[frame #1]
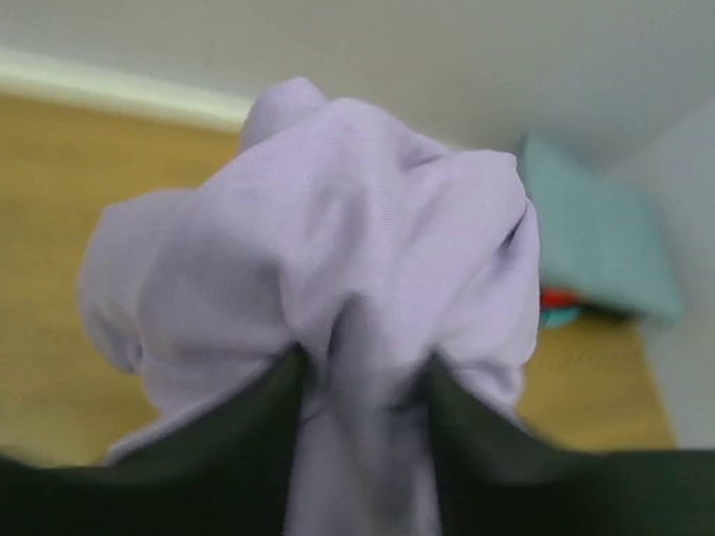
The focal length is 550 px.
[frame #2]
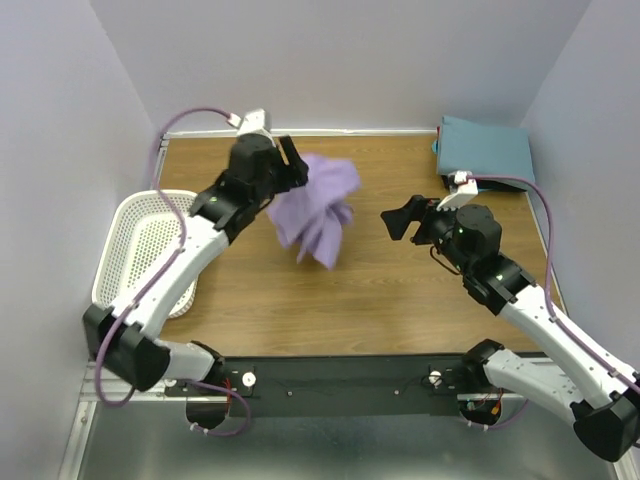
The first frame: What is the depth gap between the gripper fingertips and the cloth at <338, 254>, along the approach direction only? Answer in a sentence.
Ignoring sideways offset, the cloth at <338, 254> is ahead of the fingertips along the tool axis by 0.011 m.
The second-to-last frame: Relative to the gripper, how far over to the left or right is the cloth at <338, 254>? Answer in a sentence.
The off-center distance of the cloth at <338, 254> from the gripper centerline is 0.005 m left.
